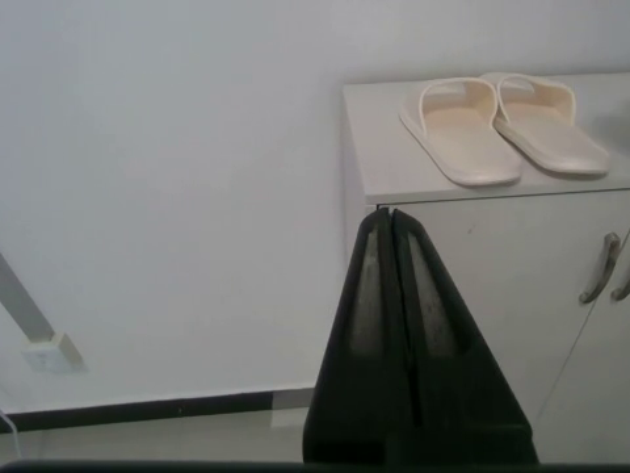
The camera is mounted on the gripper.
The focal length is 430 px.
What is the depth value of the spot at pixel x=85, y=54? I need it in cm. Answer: 62 cm
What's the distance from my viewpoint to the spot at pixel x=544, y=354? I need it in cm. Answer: 55 cm
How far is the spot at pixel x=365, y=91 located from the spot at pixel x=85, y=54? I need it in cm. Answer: 39 cm
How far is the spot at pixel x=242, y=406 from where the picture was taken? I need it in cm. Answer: 109 cm
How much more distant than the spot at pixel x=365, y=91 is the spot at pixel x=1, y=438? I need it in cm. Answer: 49 cm
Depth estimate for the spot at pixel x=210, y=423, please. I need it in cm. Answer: 110 cm
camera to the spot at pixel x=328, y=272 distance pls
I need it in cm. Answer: 85 cm
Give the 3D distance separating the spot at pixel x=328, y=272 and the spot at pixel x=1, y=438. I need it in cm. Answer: 93 cm
